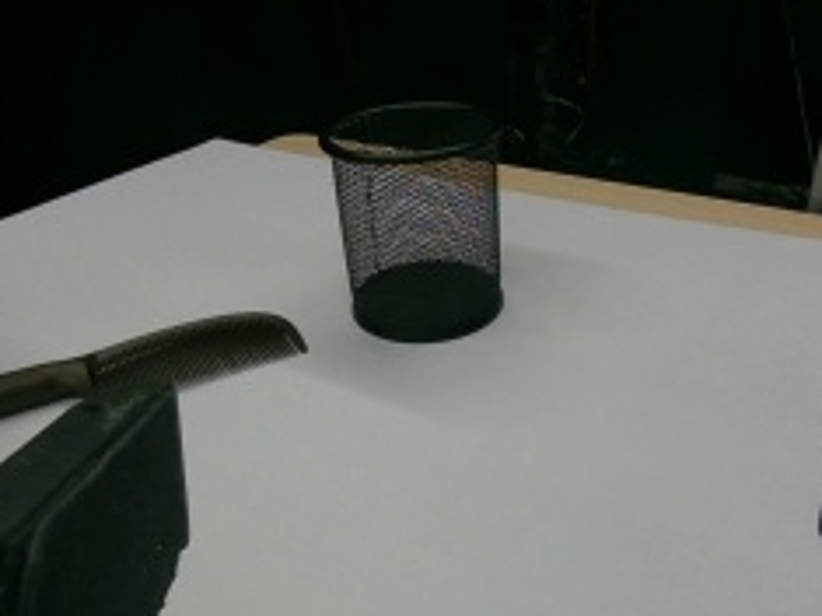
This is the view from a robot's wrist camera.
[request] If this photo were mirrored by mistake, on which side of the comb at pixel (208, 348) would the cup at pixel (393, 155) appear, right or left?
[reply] Left.
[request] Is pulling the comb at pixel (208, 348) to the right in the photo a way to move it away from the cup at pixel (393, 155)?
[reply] No.
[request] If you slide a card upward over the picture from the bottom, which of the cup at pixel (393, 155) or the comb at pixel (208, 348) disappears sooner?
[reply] The comb.
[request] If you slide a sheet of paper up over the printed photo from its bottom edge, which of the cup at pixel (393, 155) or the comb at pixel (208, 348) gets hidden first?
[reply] The comb.
